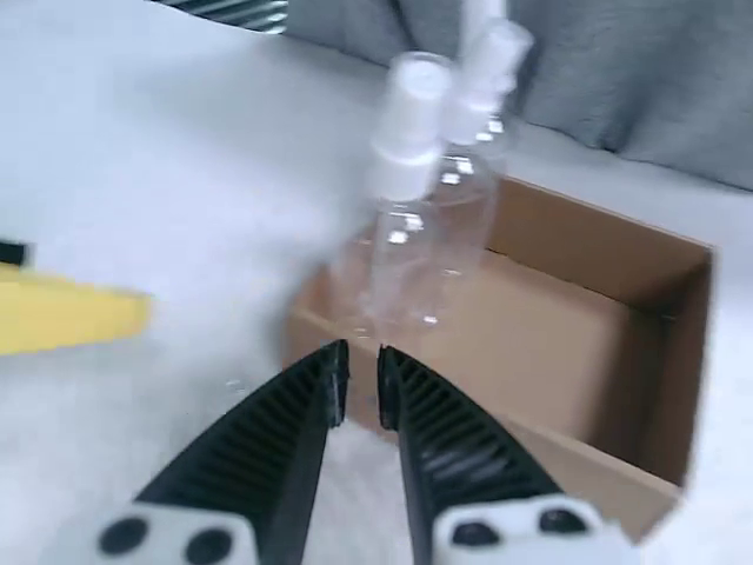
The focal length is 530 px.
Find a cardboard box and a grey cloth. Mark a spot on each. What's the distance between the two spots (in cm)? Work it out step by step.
Cardboard box: pixel (573, 336), depth ~ 27.8 cm
Grey cloth: pixel (644, 79), depth ~ 33.1 cm
Difference across the image ~ 16.6 cm
Depth difference = 33.1 - 27.8 = 5.3 cm
Straight-line distance = sqrt(difference across the image**2 + depth difference**2) = sqrt(16.6**2 + 5.3**2) = 17.4 cm
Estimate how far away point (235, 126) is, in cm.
40.5
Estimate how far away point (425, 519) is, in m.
0.081
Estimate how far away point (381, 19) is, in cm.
43.4
